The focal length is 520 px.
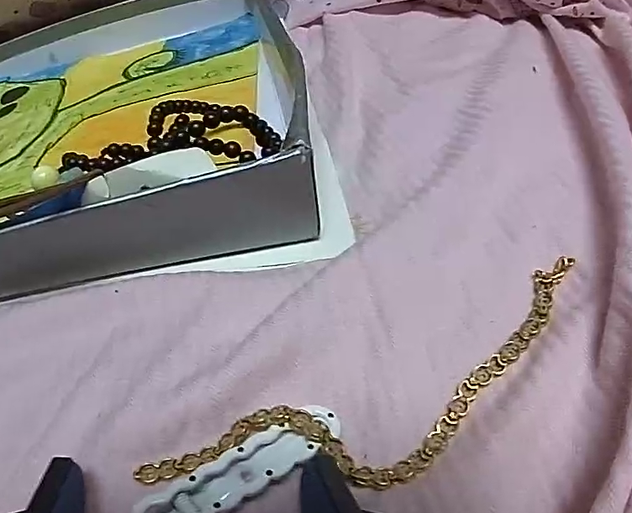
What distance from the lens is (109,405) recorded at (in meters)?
0.127

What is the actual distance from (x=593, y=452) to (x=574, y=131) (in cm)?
14.0

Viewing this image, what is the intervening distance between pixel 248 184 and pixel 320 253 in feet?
0.105

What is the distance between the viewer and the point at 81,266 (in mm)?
160

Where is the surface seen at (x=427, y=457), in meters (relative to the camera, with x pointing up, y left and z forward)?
(-0.044, -0.027, 0.110)

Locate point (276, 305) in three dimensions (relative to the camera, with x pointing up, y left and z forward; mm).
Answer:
(-14, 11, 148)

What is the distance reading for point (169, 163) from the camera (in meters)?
0.148

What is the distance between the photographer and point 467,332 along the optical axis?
13.4 cm

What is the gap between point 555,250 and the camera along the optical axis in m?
0.149

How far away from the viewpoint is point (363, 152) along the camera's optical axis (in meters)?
0.204

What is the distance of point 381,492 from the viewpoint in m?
0.105

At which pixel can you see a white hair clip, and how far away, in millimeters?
[234,484], 108 millimeters

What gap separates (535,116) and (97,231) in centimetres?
17.9

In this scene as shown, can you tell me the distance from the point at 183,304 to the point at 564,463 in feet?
0.376

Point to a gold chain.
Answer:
[478, 384]

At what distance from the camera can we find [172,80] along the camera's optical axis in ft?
0.921

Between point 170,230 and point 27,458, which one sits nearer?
point 27,458

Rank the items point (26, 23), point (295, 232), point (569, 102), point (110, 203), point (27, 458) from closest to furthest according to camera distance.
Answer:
point (27, 458), point (110, 203), point (295, 232), point (569, 102), point (26, 23)
